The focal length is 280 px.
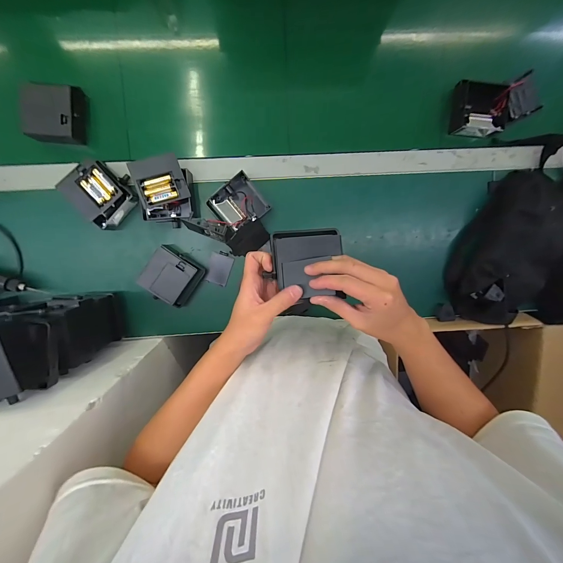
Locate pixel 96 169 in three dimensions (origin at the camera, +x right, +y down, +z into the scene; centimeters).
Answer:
(-31.8, -19.2, 48.1)

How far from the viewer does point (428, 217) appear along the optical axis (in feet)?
1.888

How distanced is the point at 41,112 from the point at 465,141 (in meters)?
0.793

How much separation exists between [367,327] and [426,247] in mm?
358

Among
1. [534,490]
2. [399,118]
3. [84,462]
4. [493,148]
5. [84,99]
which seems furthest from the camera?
[399,118]

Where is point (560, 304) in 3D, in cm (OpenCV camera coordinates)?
(56.6, 4.6, 56.8)

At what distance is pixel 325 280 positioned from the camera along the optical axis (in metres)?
0.304

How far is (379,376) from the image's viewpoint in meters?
0.373

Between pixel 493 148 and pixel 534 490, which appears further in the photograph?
pixel 493 148

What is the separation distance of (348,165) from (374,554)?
1.809 feet

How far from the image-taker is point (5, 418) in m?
0.317

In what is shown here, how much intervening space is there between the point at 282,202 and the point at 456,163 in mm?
356

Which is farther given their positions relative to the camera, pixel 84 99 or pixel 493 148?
pixel 493 148

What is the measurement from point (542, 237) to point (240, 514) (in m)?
0.648

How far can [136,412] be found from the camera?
46.5 cm

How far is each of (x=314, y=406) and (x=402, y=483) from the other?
0.295ft

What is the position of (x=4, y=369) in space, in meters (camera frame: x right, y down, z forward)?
(-0.315, 0.100, 0.319)

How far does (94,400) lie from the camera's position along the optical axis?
35.7cm

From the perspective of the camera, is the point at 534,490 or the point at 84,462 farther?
the point at 84,462

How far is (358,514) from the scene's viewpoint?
195 millimetres

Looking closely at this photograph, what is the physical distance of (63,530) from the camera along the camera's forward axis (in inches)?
8.72

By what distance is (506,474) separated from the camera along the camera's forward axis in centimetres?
23.4

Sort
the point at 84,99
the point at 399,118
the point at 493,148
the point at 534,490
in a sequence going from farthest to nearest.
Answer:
the point at 399,118 > the point at 493,148 > the point at 84,99 > the point at 534,490
